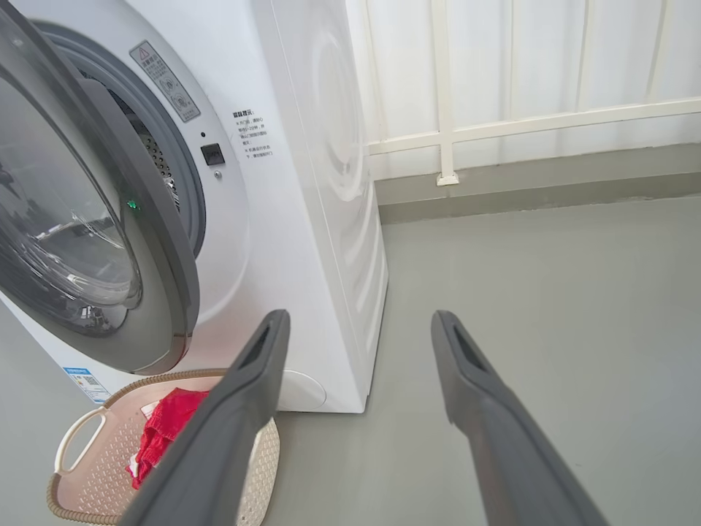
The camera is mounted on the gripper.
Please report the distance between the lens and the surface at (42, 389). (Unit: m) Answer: 0.922
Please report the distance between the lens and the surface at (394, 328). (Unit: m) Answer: 0.860
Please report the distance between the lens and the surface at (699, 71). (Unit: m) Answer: 1.093
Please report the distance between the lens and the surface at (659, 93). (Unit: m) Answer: 1.146
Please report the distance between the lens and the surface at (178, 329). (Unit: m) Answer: 0.439
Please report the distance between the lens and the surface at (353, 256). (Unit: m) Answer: 0.640
